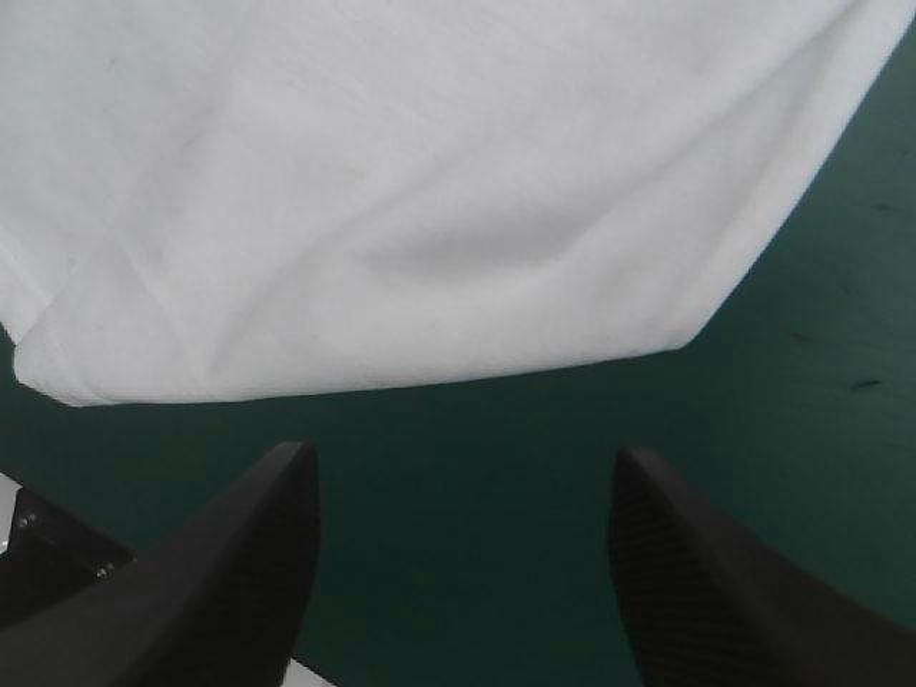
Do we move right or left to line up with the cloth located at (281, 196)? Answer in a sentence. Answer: From the hand's current position, the cloth located at (281, 196) is to the left.
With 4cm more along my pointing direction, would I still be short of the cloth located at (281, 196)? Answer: Yes.
